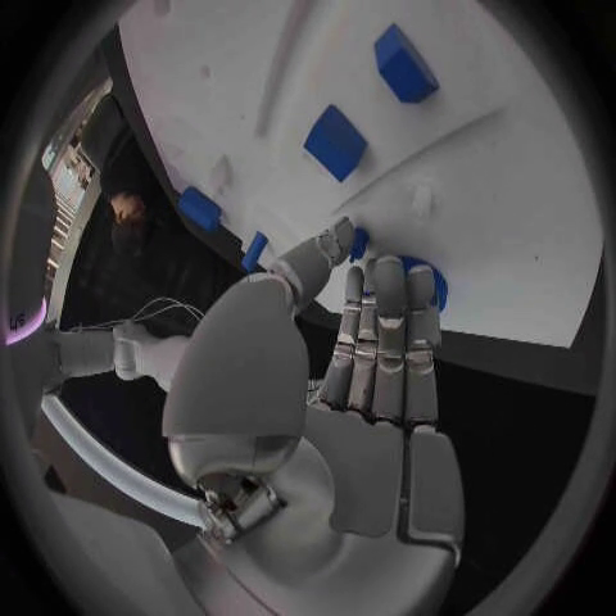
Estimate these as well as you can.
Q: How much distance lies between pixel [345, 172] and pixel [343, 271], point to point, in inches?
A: 5.2 in
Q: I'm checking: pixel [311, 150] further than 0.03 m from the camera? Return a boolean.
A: true
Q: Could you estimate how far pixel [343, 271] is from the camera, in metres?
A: 0.193 m
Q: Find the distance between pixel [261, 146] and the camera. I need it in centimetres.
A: 10.0 cm
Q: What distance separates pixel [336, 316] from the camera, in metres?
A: 0.423 m
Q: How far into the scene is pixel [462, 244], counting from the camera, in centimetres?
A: 7.8 cm
